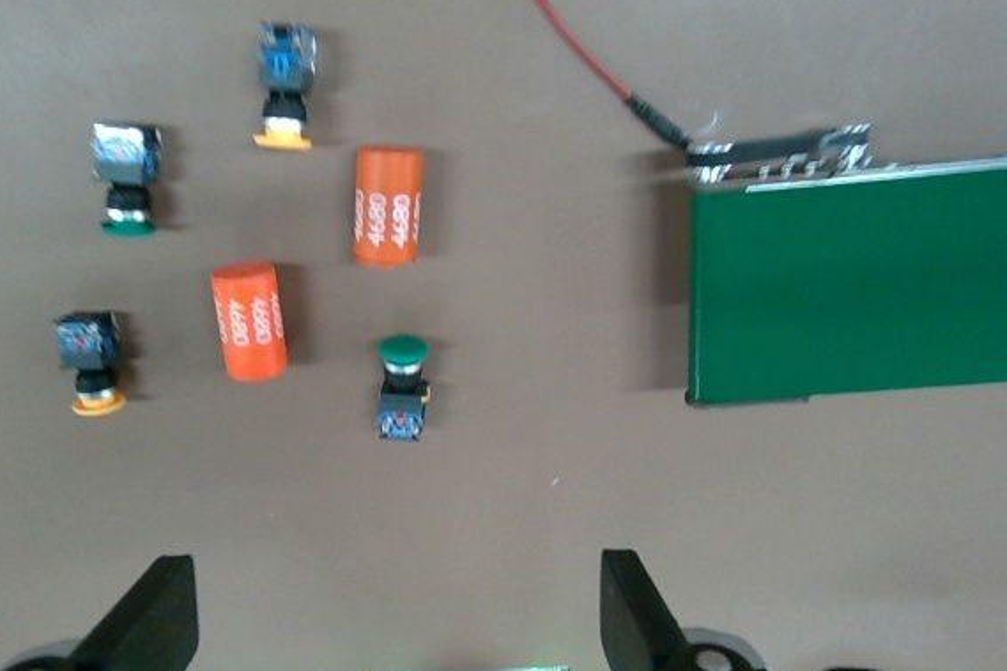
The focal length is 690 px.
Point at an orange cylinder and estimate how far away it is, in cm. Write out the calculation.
Position in the image: (246, 287)
Endpoints: (241, 262), (257, 379)
Size in pixels = sqrt((257 - 241)^2 + (379 - 262)^2) = 118 px
Actual size: about 8.8 cm
Distance = focal length * actual size / size in pixels = 690 * 8.8 / 118 = 51.5 cm
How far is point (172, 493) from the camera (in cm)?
60.3
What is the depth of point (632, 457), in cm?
57.1
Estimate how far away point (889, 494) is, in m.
0.574
